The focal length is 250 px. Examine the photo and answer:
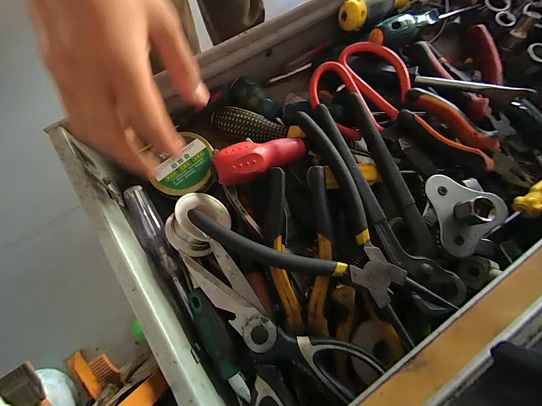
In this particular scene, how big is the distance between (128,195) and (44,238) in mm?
1198

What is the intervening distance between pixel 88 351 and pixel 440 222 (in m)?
1.07

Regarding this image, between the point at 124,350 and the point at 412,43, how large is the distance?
1080 mm

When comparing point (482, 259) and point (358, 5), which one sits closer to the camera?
point (482, 259)

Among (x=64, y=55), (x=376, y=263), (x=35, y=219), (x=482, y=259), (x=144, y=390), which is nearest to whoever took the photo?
(x=64, y=55)

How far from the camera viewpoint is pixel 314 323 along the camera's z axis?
0.20 m

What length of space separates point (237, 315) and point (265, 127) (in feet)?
0.58

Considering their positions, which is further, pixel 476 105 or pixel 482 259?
pixel 476 105

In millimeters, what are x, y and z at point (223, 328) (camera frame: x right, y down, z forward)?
(-36, 95, 187)

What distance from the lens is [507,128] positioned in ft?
0.86

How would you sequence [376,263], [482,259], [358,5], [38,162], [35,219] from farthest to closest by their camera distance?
[38,162] → [35,219] → [358,5] → [482,259] → [376,263]

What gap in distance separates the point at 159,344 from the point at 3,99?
2.63m

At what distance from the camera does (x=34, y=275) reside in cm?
98.0

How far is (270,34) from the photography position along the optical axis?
25.1cm

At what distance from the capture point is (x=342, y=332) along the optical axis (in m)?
0.20

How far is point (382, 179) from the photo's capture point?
0.758 ft

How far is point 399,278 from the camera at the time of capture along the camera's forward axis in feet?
0.62

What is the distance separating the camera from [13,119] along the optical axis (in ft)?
5.93

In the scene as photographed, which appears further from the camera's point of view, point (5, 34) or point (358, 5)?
point (5, 34)

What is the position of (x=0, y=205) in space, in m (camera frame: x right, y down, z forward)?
(-1.727, 0.014, 1.573)

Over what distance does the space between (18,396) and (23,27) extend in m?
2.55

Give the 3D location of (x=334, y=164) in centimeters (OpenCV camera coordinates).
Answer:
(5.6, -3.4, 21.7)

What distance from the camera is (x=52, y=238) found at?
3.477 feet
